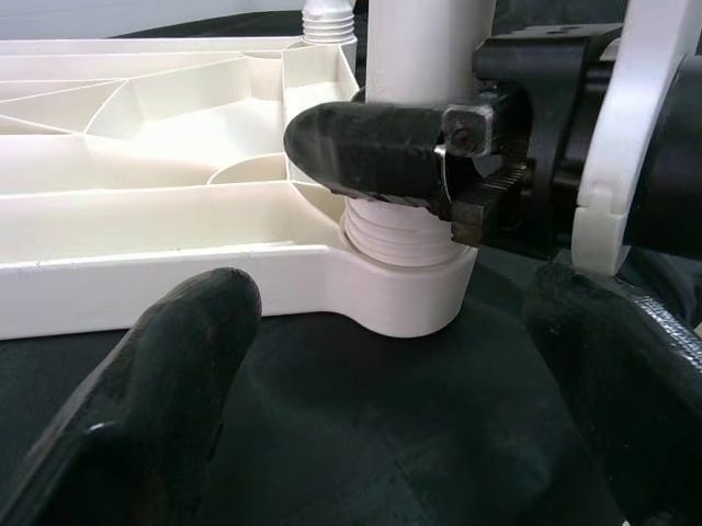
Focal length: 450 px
Less than 30 centimeters between the lens and the spot at (200, 201)? Reply YES or NO.
=> YES
Estimate how far the spot at (351, 344) lies from the spot at (200, 201) in the physical scene. Answer in cm. Reply in plain English.
=> Straight-line distance, the spot at (200, 201) to the spot at (351, 344): 7.7 centimeters.
Measure how far the spot at (656, 431) and the spot at (26, 367) are from each other. Answer in cm. Use a full sentence.
=> The spot at (656, 431) and the spot at (26, 367) sit about 16.2 centimeters from each other.
Is it more than 10 centimeters from the camera to the spot at (641, 59)? Reply YES or NO.
=> NO
I want to know how far the spot at (656, 431) is from the camera. Answer in cm. Tell me briefly.
=> The camera depth at the spot at (656, 431) is 6.1 centimeters.
